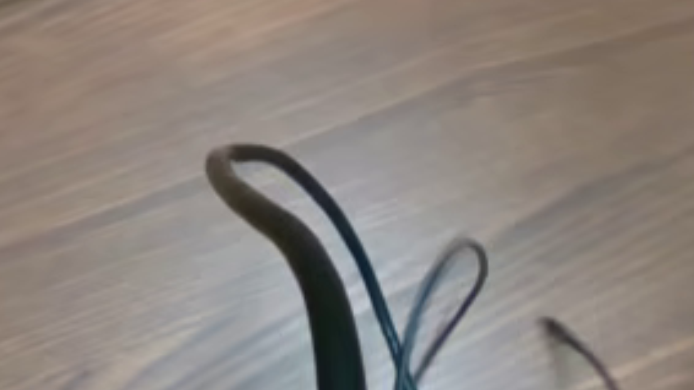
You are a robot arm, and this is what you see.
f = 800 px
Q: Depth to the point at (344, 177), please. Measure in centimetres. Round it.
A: 53 centimetres
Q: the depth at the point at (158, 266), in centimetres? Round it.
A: 50 centimetres
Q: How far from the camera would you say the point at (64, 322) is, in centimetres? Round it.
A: 48 centimetres
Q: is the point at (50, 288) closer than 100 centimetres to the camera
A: yes
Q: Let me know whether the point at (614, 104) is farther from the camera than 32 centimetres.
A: yes
